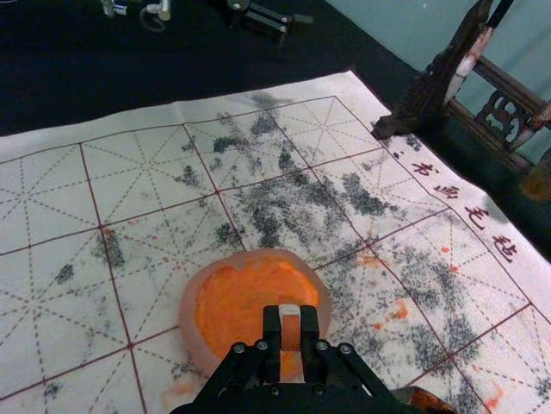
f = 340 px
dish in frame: YES
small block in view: YES
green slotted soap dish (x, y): not in frame
